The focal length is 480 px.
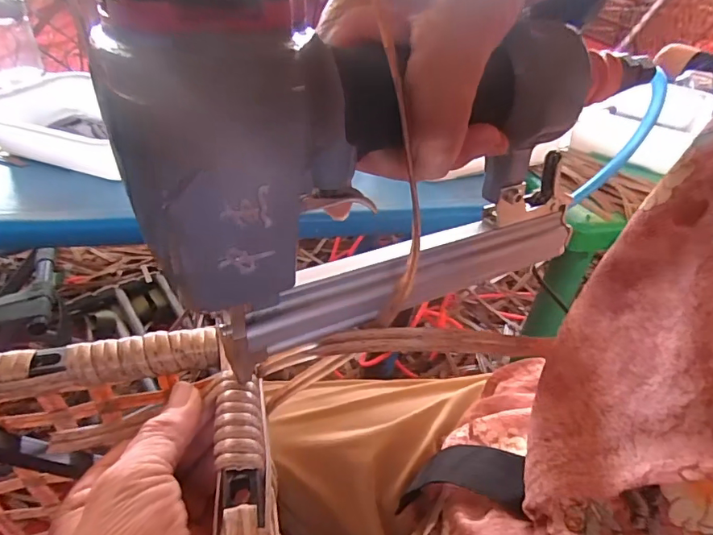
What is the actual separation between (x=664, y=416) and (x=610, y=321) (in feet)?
0.182

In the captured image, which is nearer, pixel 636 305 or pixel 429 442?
pixel 636 305

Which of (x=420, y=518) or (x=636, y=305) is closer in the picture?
(x=636, y=305)

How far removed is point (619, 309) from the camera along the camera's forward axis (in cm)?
21.2

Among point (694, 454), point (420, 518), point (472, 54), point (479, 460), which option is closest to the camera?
point (694, 454)

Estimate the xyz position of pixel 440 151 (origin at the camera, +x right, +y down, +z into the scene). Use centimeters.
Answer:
(3.1, -4.3, 17.9)

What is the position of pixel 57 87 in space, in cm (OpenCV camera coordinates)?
(-46.2, -27.9, 74.5)

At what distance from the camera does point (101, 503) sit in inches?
7.03

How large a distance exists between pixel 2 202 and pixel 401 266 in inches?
23.53

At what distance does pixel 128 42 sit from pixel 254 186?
50 mm

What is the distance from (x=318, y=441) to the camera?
393 millimetres

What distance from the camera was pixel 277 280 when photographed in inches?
7.07

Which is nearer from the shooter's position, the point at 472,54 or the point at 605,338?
the point at 472,54

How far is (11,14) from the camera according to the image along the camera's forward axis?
0.785 meters

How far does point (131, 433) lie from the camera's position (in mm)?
240

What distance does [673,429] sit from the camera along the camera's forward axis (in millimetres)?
162

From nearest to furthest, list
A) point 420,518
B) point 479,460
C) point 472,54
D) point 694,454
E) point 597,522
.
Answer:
point 694,454 < point 472,54 < point 597,522 < point 479,460 < point 420,518

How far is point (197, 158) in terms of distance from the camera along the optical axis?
13.7 centimetres

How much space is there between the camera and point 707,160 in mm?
196

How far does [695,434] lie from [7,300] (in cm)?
88.2

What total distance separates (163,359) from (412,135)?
172 millimetres

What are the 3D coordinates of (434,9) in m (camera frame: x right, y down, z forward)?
(0.027, -0.089, 0.167)

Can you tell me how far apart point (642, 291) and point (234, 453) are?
18.8cm
